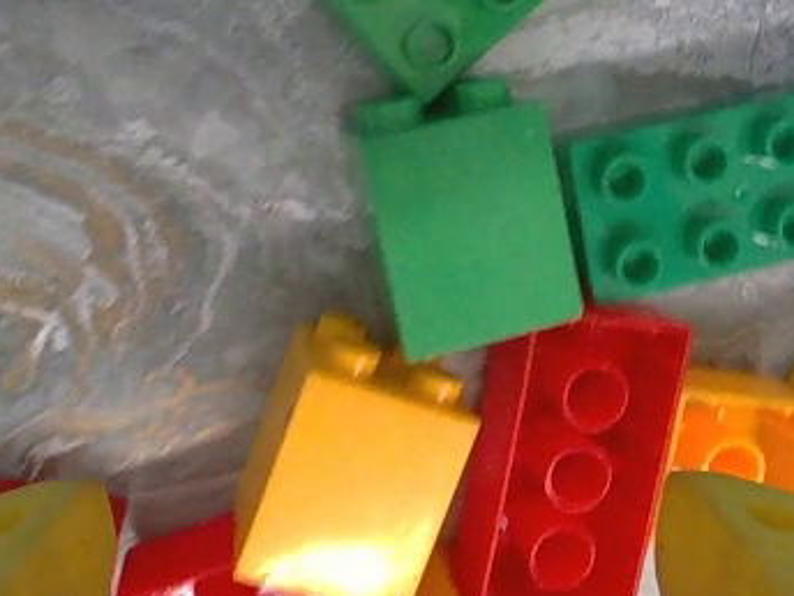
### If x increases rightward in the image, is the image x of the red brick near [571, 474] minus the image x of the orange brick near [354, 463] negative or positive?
Positive

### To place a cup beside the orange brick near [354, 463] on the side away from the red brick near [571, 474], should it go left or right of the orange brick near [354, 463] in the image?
Left

